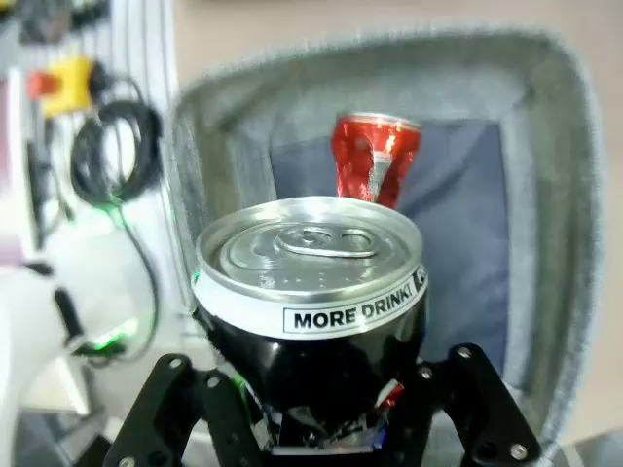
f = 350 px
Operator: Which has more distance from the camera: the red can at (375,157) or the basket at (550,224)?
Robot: the basket
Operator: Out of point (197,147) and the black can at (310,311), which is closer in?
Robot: the black can at (310,311)
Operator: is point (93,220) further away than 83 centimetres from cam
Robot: no
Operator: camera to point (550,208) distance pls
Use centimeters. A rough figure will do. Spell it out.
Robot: nineteen centimetres
